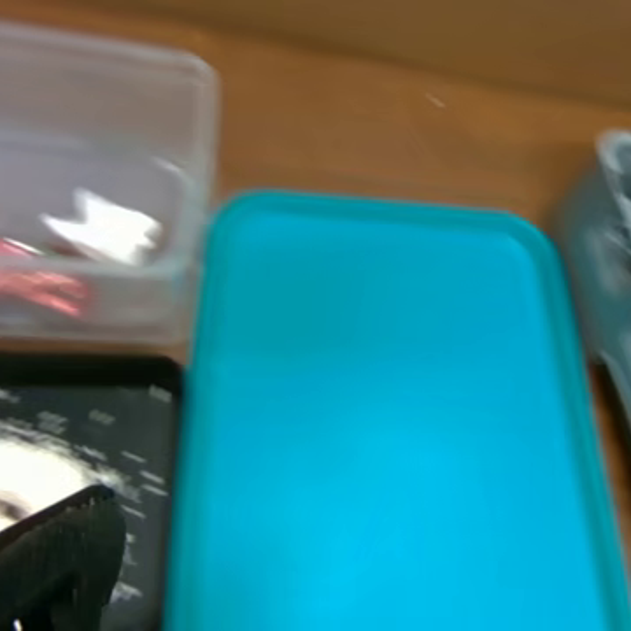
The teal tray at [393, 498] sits 32.1 centimeters from the gripper's fingertips.
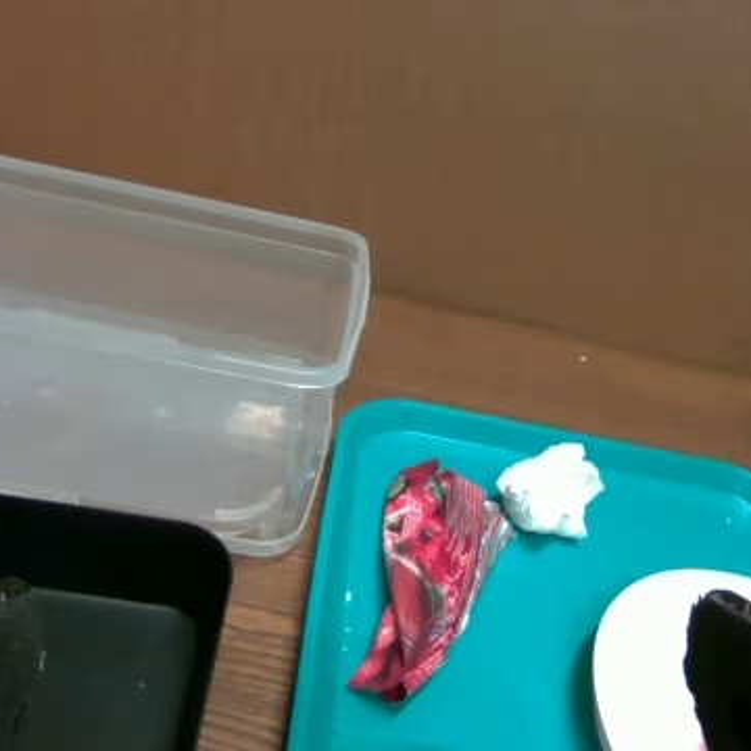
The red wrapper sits 24.7 centimeters from the gripper's fingertips.
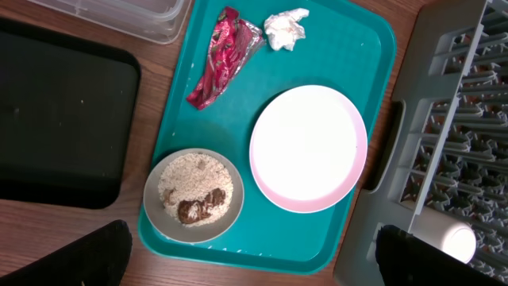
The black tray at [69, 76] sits 32.5 centimeters from the gripper's fingertips.
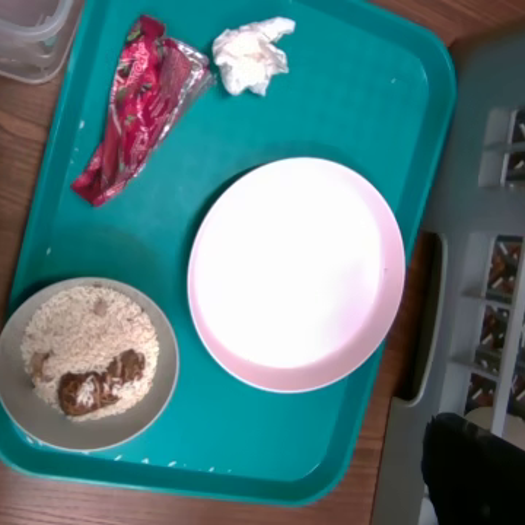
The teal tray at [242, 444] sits 33.0 centimeters from the gripper's fingertips.
